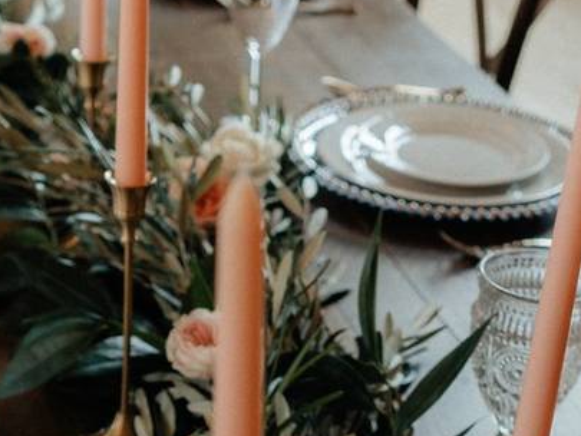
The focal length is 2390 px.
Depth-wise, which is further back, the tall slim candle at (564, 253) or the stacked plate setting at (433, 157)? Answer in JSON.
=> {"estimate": "stacked plate setting"}
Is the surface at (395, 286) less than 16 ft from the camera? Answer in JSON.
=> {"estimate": true}
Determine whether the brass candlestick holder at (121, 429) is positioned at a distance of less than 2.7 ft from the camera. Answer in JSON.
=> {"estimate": false}
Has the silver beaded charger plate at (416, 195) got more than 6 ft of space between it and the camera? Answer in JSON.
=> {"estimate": true}
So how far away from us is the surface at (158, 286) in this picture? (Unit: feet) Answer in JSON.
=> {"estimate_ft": 7}
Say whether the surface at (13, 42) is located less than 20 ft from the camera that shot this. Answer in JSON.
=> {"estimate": true}
